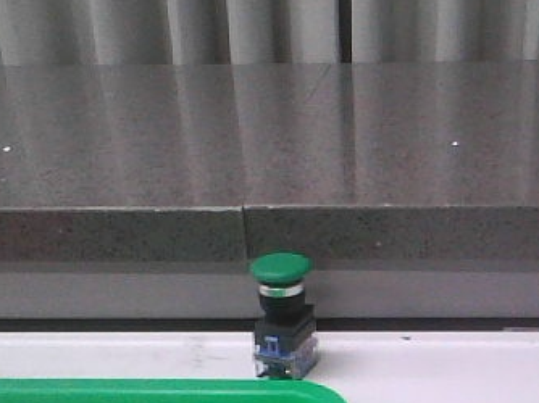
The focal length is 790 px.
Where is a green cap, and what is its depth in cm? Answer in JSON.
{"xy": [276, 266], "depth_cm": 48.6}
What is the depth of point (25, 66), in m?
1.10
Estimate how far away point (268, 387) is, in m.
0.44
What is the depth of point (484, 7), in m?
1.09
